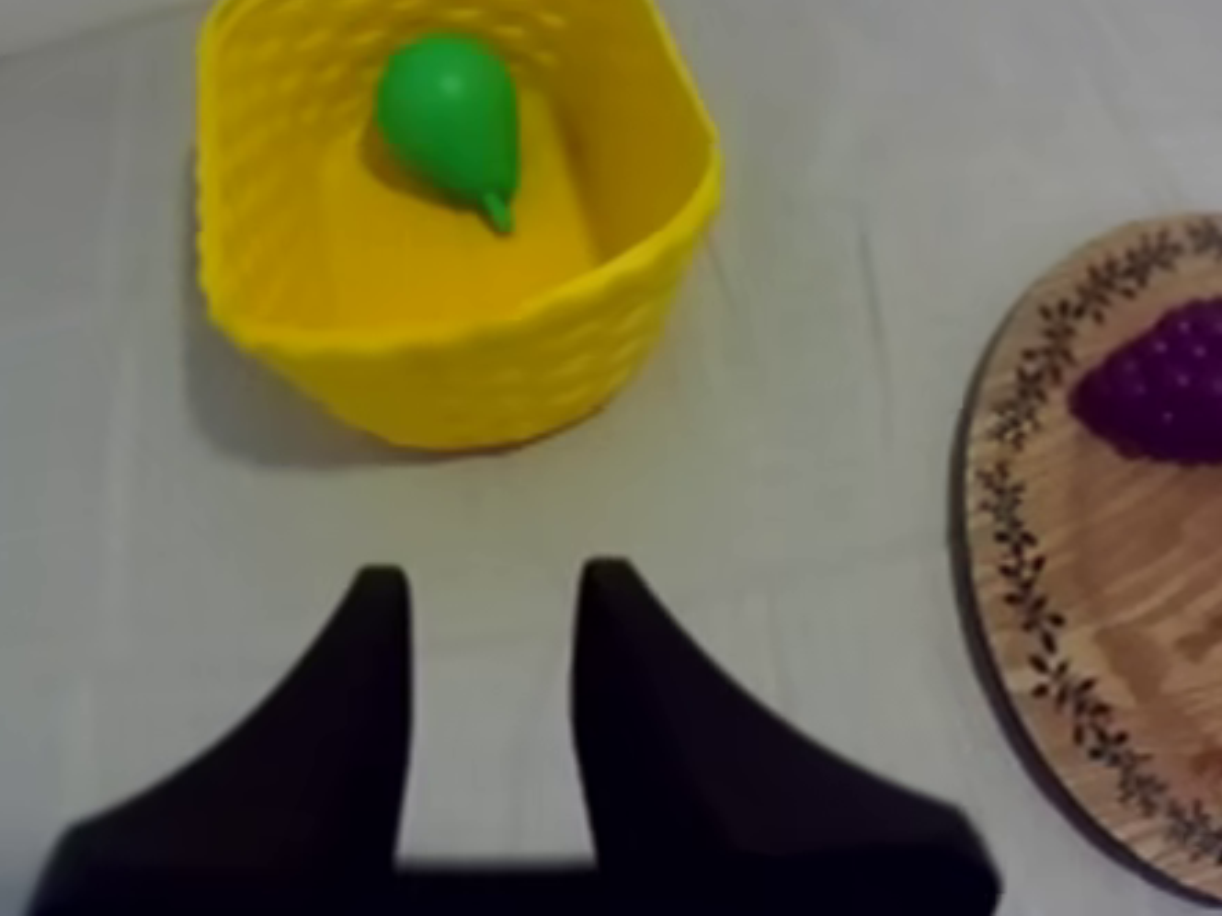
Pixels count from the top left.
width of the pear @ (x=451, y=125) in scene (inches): 2.7
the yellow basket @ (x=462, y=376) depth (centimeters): 37.7
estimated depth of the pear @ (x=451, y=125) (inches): 18.5
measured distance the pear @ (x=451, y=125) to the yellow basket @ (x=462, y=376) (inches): 5.8
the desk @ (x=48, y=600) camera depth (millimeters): 454
